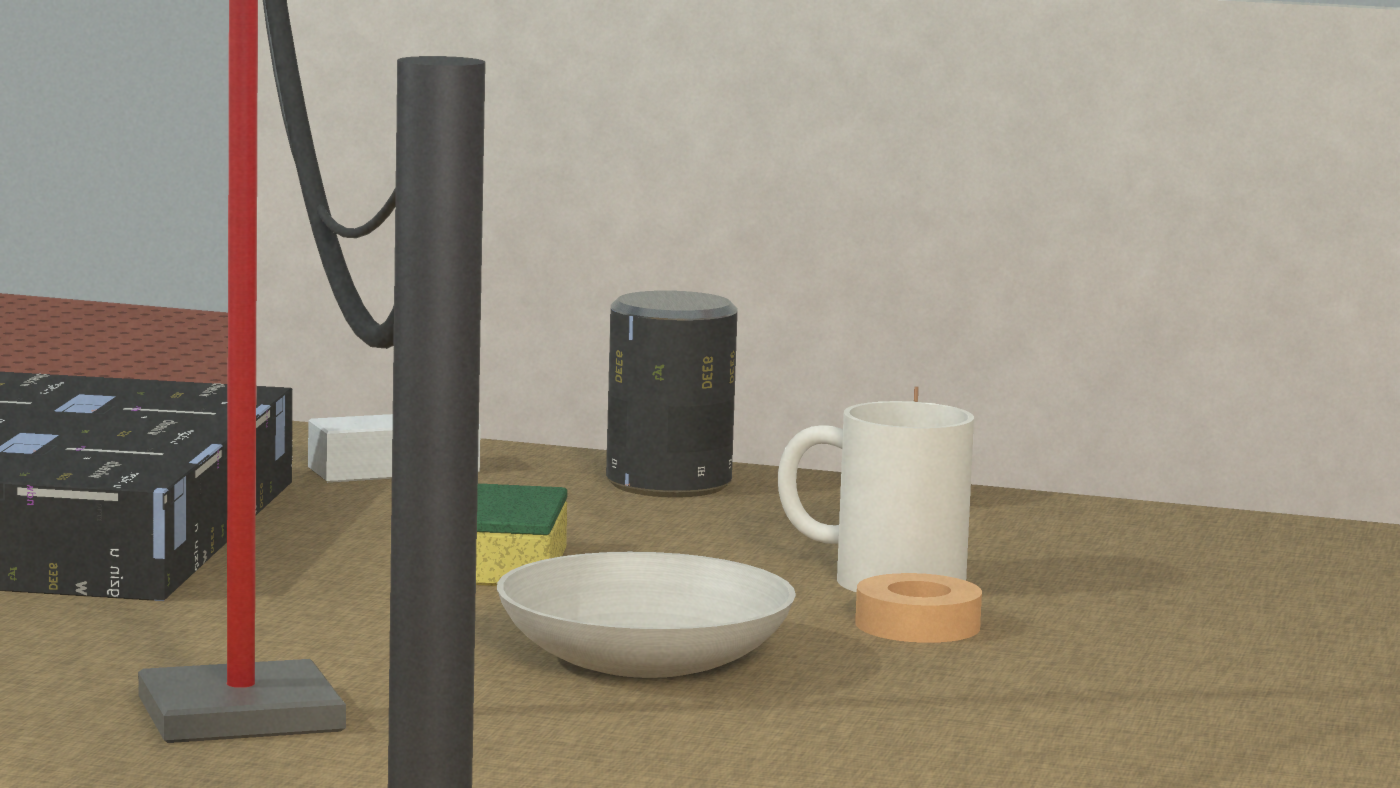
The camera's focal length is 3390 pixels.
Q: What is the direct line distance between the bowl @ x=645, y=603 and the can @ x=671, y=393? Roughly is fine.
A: 0.3 meters
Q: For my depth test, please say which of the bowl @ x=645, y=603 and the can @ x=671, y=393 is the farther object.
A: The can
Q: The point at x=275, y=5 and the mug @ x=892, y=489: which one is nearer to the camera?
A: The point at x=275, y=5
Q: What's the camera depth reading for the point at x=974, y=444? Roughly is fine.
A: 2.4 meters
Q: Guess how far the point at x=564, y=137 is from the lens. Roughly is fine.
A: 2.4 meters
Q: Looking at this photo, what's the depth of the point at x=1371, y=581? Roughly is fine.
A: 1.8 meters
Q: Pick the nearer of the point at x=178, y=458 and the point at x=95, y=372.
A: The point at x=178, y=458
